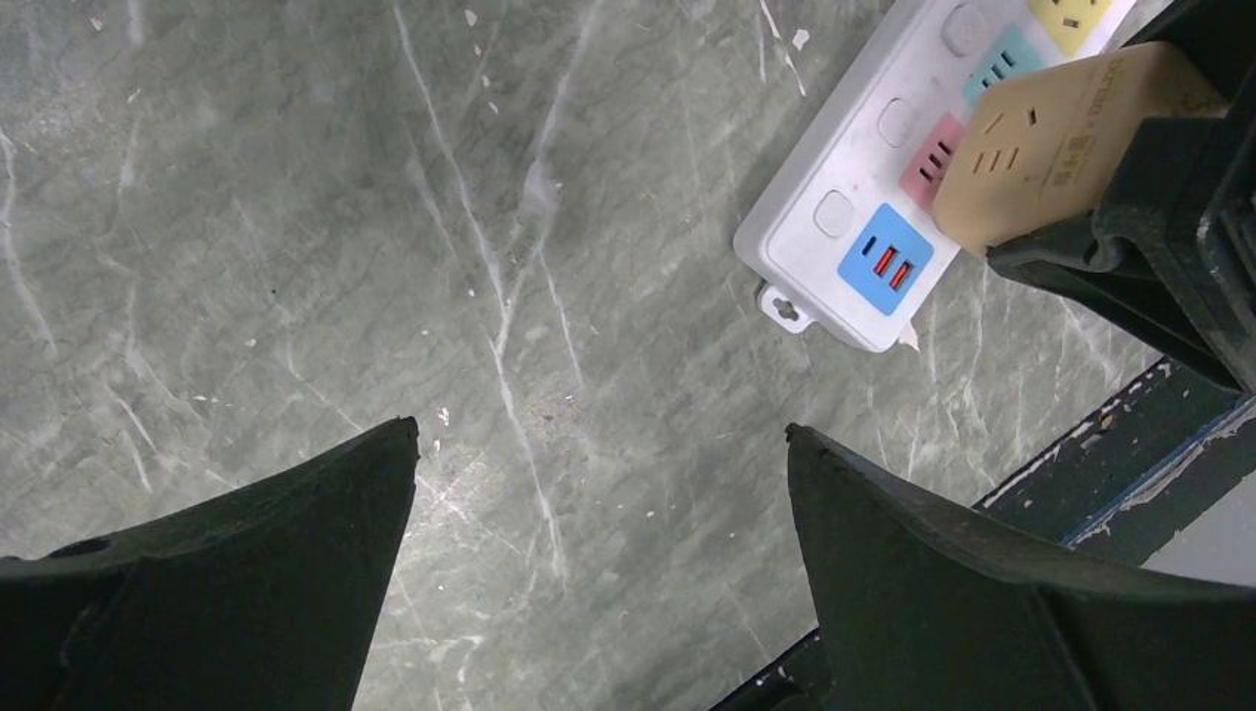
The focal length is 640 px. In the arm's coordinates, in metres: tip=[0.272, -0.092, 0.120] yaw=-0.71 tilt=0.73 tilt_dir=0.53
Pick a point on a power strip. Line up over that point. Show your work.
Power strip: pixel (839, 237)
Going straight down, the gripper lands at: (534, 346)
Error right in the image ≈ 0.115 m
Error up in the image ≈ 0.043 m
Image right, in the arm's axes = (cos(yaw), sin(yaw)) = (cos(-0.71), sin(-0.71)) = (0.758, -0.652)
Image up, in the arm's axes = (-sin(yaw), cos(yaw)) = (0.652, 0.758)
Move = error right × image right + error up × image up = 0.115 × (0.758, -0.652) + 0.043 × (0.652, 0.758) = (0.115, -0.042) m
Target = tip + move = (0.272, -0.092) + (0.115, -0.042) = (0.387, -0.134) m
Length of the move = √(0.115² + (-0.042)²) = 0.122 m
Already lined up (within 0.02 m)? 0.122 ≥ 0.02, so no
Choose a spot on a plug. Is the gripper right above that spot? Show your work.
Plug: pixel (1053, 126)
Going straight down, the gripper lands at: (534, 346)
Error right in the image ≈ 0.143 m
Error up in the image ≈ 0.077 m
Image right, in the arm's axes = (cos(yaw), sin(yaw)) = (cos(-0.71), sin(-0.71)) = (0.758, -0.652)
Image up, in the arm's axes = (-sin(yaw), cos(yaw)) = (0.652, 0.758)
Move = error right × image right + error up × image up = 0.143 × (0.758, -0.652) + 0.077 × (0.652, 0.758) = (0.159, -0.035) m
Target = tip + move = (0.272, -0.092) + (0.159, -0.035) = (0.431, -0.127) m
Length of the move = √(0.159² + (-0.035)²) = 0.163 m
Lined up (within 0.02 m)? 0.163 ≥ 0.02, so no
